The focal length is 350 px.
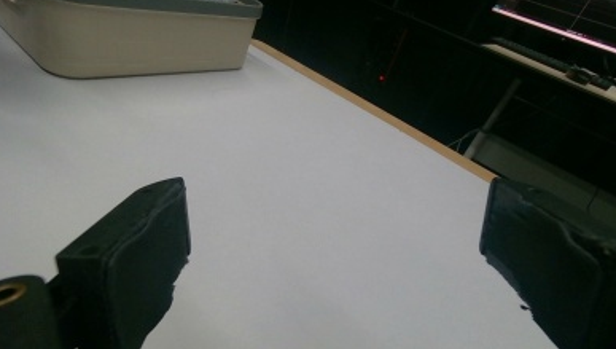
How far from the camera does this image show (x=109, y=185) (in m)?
0.236

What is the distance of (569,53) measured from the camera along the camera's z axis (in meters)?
1.342

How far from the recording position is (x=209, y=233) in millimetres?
229

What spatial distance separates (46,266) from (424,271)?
24.0 cm

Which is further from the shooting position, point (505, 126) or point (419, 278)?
point (505, 126)

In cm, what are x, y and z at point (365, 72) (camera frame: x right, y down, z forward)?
(31.0, -55.2, 186.9)

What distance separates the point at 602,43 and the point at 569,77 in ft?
1.086

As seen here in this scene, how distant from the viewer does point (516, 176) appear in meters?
1.602

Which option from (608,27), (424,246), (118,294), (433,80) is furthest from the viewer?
(433,80)

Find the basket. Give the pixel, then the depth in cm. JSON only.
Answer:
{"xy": [128, 43], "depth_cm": 34.4}

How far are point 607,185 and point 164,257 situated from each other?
6.111ft

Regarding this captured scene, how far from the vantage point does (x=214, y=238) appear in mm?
226

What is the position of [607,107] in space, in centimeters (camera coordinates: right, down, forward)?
(79.8, -17.9, 91.8)

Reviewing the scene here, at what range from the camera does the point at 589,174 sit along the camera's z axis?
57.51 inches

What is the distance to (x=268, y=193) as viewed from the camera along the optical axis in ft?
0.924

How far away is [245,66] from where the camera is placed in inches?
20.09

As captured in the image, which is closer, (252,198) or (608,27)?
(252,198)

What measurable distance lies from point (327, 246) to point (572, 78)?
126.4cm
